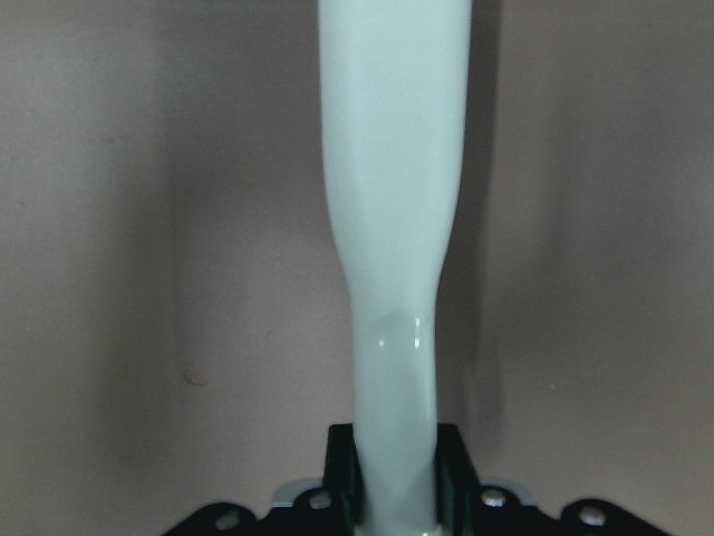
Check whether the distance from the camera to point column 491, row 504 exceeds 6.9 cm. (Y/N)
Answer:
Y
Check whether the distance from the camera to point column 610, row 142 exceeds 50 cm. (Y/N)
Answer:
N
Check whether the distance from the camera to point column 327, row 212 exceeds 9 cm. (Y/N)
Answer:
Y
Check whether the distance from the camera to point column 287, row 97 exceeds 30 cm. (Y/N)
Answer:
N
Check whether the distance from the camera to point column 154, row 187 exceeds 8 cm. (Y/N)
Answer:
Y
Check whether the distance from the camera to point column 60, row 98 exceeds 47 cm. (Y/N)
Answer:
N
